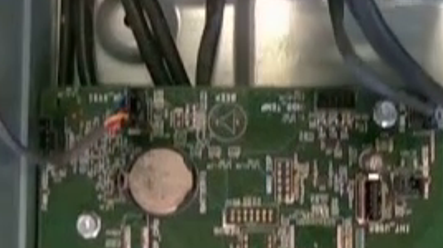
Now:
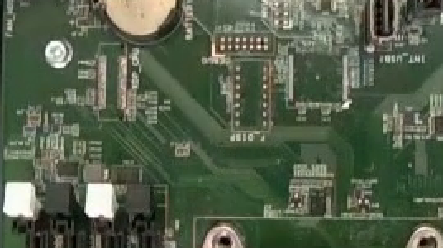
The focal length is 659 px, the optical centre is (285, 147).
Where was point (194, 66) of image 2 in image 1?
[207, 236]
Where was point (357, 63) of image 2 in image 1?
[350, 233]
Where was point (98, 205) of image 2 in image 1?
out of view
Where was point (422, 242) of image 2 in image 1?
out of view
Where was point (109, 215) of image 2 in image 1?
out of view
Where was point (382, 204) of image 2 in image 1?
out of view
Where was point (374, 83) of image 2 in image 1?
out of view
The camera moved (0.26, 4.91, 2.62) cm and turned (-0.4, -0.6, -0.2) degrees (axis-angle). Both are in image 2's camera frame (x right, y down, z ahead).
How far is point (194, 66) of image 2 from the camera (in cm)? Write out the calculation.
Same point in image 1: (207, 236)
Lens distortion: small
Without the rotation = (207, 236) rotated by (0.4, 0.6, 0.2) degrees = (214, 231)
Disparity in y = 231 - 66 = 165 px
Pixels from centre = 231 - 147 = 84 px
Depth = (focal length · move down - pixels from centre · move ahead) / disparity = (659 · 4.91 - 84 · 2.62) / 165 = (3235.69 - 220.08) / 165 = 3015.61 / 165 = 18.3 cm
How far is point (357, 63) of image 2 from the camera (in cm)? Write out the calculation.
Same point in image 1: (350, 233)
Lens distortion: small
Without the rotation = (350, 233) rotated by (0.4, 0.6, 0.2) degrees = (357, 229)
Disparity in y = 229 - 63 = 166 px
Pixels from centre = 229 - 147 = 82 px
Depth = (focal length · move down - pixels from centre · move ahead) / disparity = (659 · 4.91 - 82 · 2.62) / 166 = (3235.69 - 214.84) / 166 = 3020.85 / 166 = 18.2 cm
